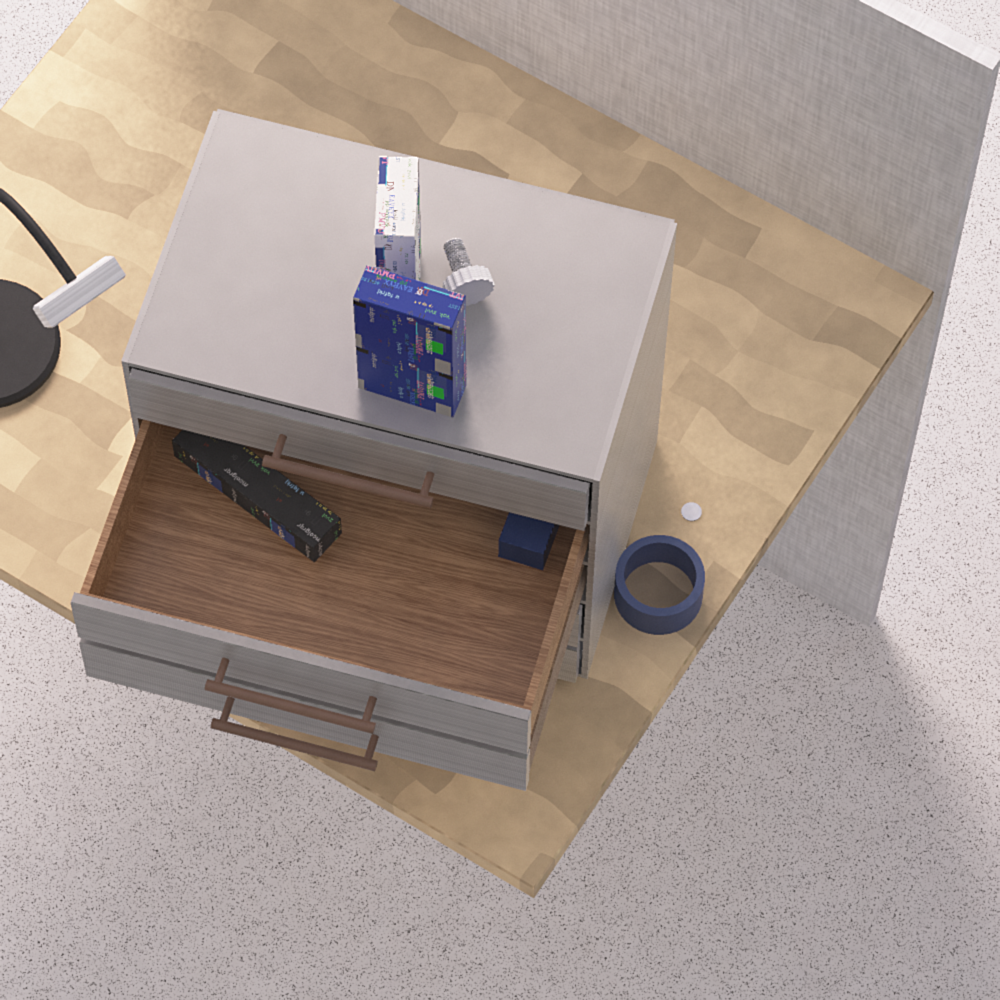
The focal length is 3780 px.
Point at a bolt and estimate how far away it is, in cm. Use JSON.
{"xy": [466, 274], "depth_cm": 359.8}
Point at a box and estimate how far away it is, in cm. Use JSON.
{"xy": [410, 340], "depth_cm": 347.3}
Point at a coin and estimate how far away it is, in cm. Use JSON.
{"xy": [691, 511], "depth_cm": 405.1}
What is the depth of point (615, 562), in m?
3.952
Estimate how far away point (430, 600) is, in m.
3.694
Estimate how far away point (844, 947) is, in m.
4.764
